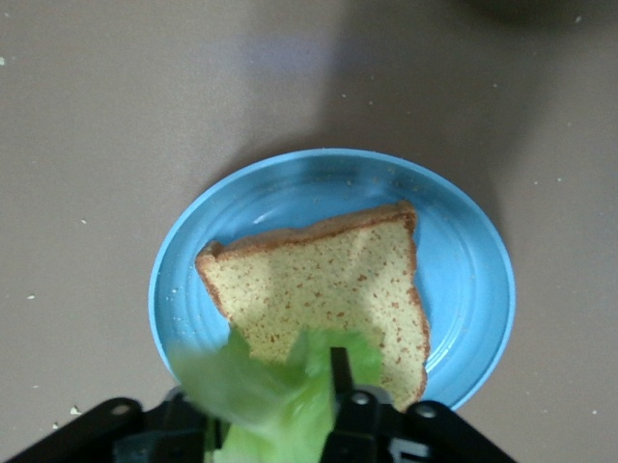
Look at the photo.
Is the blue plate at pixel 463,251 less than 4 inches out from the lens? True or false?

False

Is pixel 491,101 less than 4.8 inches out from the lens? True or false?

False

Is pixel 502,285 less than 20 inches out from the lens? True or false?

True

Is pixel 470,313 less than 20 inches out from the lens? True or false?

True

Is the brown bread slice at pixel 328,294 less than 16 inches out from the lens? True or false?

True

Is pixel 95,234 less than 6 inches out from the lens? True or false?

False

